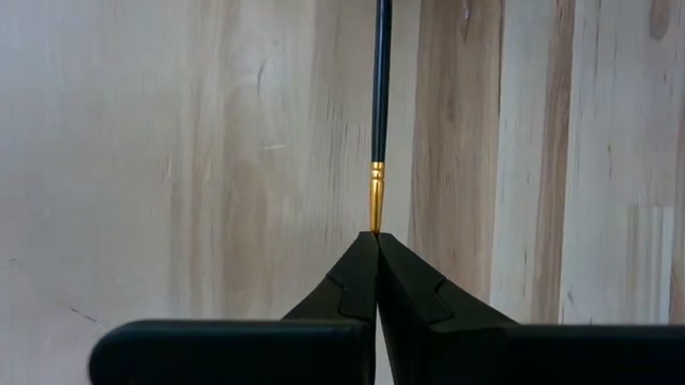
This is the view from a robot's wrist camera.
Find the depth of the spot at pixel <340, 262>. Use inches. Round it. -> 3 in
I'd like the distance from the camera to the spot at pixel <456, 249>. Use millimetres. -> 150 mm
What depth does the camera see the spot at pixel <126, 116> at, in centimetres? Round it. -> 11 cm
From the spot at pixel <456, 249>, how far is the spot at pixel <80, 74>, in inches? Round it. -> 6 in
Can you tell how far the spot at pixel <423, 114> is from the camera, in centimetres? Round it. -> 14 cm
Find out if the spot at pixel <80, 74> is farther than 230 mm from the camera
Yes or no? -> no
